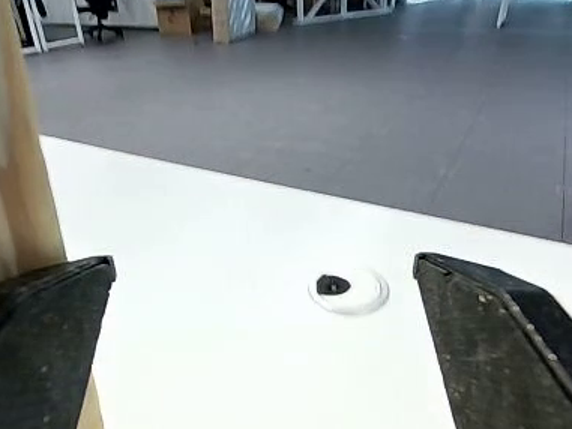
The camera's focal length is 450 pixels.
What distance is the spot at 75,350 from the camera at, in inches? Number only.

3.0

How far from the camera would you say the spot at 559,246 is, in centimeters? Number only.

38.1

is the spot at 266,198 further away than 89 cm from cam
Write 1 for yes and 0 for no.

0

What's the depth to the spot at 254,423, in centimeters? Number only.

24.3

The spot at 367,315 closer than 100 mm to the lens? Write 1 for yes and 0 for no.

0

